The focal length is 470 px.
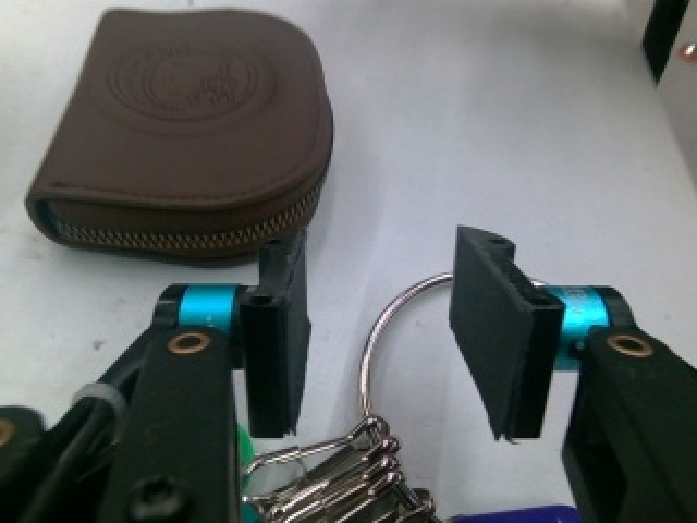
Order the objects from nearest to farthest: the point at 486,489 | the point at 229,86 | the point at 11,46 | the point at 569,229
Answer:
the point at 486,489 → the point at 229,86 → the point at 569,229 → the point at 11,46

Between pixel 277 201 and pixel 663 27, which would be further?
pixel 663 27

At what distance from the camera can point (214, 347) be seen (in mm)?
69

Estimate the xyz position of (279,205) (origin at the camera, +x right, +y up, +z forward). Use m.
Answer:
(-0.020, 0.016, 0.135)

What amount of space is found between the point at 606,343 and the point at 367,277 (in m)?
0.088

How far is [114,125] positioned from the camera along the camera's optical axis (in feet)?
0.456

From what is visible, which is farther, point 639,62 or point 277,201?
point 639,62

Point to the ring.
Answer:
[390,312]

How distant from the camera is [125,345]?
0.129 metres

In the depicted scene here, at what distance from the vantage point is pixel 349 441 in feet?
0.395

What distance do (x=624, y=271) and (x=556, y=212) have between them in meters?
0.031

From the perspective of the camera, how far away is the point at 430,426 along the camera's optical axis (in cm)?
12.7

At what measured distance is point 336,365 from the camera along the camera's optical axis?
133 mm

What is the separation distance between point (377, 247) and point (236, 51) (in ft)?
0.285

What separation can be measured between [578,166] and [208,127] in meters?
0.150

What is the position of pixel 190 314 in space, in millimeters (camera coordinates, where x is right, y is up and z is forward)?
(-27, -9, 79)

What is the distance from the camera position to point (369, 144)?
0.190 m

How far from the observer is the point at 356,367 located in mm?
134
